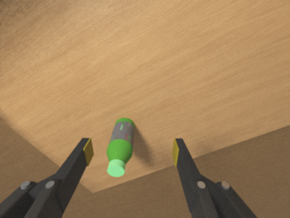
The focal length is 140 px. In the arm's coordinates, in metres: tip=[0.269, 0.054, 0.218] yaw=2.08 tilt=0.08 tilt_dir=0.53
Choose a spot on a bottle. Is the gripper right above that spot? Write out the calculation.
Bottle: pixel (120, 146)
Going straight down, the gripper lands at: (138, 85)
Gap right in the picture ≈ -0.032 m
Gap up in the picture ≈ -0.088 m
Picture right, in the arm's axes = (cos(yaw), sin(yaw)) = (cos(2.08), sin(2.08)) = (-0.487, 0.873)
Picture up, in the arm's axes = (-sin(yaw), cos(yaw)) = (-0.873, -0.487)
Move = gap right · picture right + gap up · picture up = -0.032 · (-0.487, 0.873) + (-0.088) · (-0.873, -0.487) = (0.092, 0.015) m
Goal = tip + move = (0.269, 0.054) + (0.092, 0.015) = (0.361, 0.069) m
Length of the move = √(0.092² + 0.015²) = 0.093 m
Lined up (within 0.02 m)? 0.093 ≥ 0.02, so no
